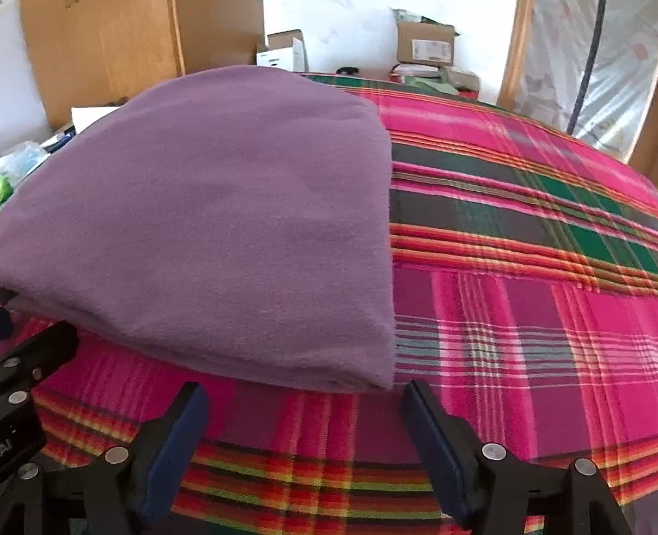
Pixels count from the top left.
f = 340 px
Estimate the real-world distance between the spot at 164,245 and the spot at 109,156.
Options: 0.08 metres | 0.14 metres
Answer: 0.08 metres
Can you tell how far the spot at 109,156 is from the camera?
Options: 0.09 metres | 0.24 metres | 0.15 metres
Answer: 0.15 metres
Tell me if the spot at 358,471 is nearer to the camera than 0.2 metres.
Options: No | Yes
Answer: Yes
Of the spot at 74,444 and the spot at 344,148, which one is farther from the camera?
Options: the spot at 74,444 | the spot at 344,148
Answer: the spot at 344,148
